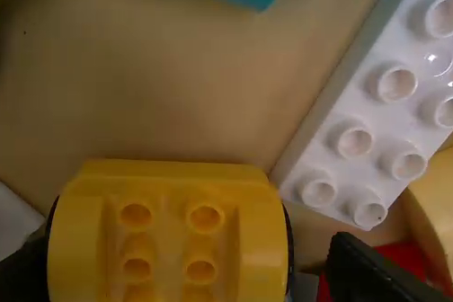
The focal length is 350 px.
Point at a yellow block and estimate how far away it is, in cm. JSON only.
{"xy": [168, 205], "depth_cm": 7.9}
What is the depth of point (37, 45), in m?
0.088
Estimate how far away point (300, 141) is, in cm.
9.6
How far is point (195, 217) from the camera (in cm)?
8.0
